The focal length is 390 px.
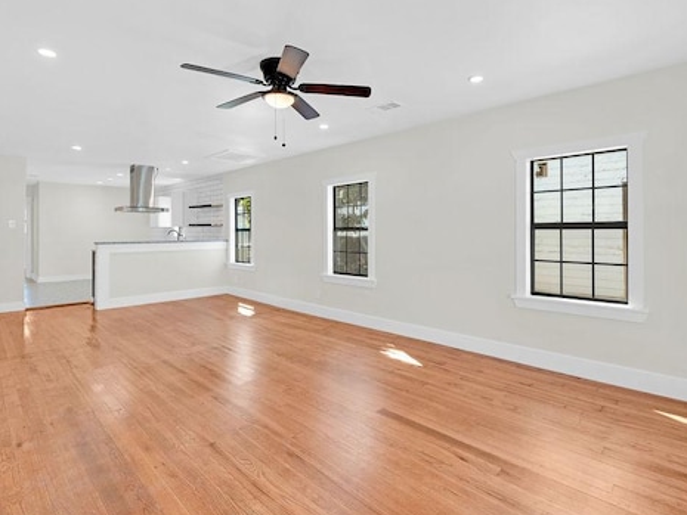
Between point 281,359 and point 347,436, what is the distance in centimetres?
165

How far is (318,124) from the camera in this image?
453 cm

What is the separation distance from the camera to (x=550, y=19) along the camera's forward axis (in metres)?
2.23

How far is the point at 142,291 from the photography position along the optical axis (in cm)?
710

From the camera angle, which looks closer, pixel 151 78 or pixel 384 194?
pixel 151 78

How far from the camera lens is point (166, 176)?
28.8ft

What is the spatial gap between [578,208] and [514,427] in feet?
6.90

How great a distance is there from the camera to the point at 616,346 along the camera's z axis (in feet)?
10.6

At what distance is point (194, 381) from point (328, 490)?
1.90 m

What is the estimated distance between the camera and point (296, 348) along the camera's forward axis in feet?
14.4

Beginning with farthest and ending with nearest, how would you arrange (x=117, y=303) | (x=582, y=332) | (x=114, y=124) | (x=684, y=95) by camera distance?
1. (x=117, y=303)
2. (x=114, y=124)
3. (x=582, y=332)
4. (x=684, y=95)

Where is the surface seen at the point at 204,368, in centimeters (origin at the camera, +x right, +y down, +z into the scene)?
(-132, 105, 380)

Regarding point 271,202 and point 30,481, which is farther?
point 271,202

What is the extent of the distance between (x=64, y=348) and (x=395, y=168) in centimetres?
434

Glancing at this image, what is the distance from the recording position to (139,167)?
7349mm

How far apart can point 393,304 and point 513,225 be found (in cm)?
184

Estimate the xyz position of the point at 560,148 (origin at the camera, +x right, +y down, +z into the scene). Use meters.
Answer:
(1.98, -1.00, 3.42)

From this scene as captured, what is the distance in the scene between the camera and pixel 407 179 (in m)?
4.73

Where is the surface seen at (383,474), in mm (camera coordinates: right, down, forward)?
(219, 1156, 2142)

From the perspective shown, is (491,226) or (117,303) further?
(117,303)

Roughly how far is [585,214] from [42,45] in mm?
4486

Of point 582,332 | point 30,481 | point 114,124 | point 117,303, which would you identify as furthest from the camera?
point 117,303

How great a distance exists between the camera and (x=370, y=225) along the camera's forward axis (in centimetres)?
522
